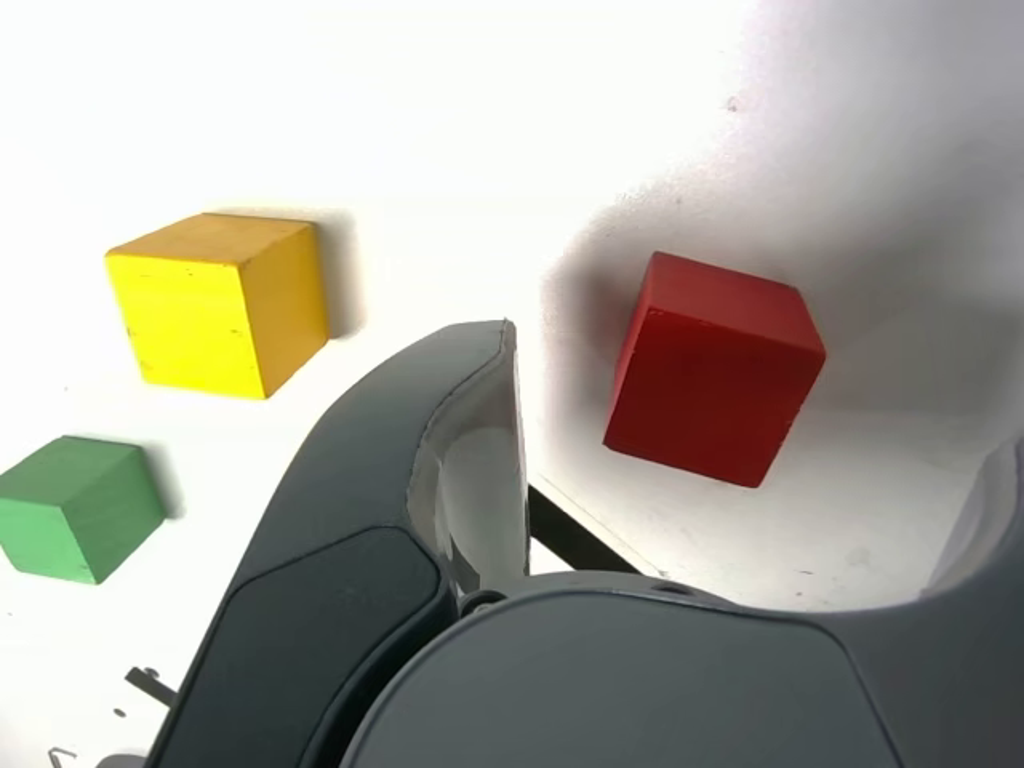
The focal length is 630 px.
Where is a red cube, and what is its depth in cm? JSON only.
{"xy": [711, 370], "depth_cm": 14.0}
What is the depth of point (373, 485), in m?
0.081
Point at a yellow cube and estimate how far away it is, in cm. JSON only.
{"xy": [221, 303], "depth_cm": 16.1}
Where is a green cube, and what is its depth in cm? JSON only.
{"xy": [76, 506], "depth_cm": 22.8}
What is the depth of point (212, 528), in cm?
27.0
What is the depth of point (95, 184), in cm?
19.9
